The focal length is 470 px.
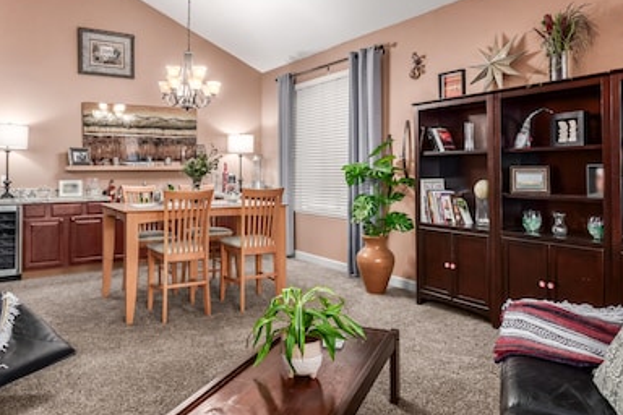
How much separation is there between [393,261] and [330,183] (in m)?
1.58

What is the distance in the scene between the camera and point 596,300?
3049 millimetres

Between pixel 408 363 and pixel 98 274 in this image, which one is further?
pixel 98 274

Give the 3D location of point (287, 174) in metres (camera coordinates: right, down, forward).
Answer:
(-0.31, -0.45, 6.23)

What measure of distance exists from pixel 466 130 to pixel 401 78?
100 cm

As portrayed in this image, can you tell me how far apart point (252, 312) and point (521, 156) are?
245 cm

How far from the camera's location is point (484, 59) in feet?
12.7

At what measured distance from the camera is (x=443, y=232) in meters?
3.92

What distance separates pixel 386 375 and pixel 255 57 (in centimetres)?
488

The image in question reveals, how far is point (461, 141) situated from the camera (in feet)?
13.6

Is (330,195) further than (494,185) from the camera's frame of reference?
Yes

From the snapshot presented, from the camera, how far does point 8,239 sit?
191 inches

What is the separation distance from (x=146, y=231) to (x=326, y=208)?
2087mm

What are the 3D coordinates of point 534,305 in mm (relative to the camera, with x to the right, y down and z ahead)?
(1011, 437, 2220)

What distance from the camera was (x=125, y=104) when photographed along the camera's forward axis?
592cm

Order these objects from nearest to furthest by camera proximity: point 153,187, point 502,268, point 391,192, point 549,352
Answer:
1. point 549,352
2. point 502,268
3. point 391,192
4. point 153,187

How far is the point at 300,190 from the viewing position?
618 centimetres

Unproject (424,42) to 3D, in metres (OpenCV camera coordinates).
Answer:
(1.06, -1.56, 4.37)

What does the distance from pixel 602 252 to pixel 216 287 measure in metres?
3.21

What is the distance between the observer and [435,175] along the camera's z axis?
4214 millimetres

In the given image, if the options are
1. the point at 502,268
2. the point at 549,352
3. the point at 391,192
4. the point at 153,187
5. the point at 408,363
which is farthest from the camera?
the point at 153,187

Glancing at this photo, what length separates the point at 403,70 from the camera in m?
4.60

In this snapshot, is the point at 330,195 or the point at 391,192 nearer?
the point at 391,192
